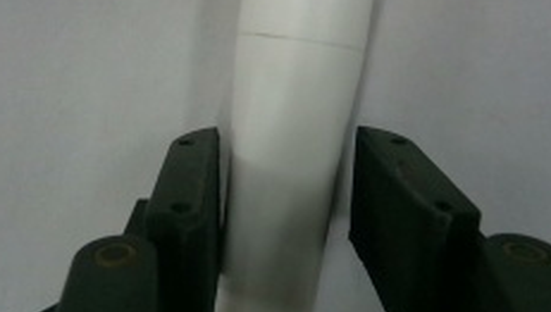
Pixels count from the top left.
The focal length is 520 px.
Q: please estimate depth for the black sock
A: Not in view.
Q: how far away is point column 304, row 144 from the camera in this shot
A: About 8.7 cm.
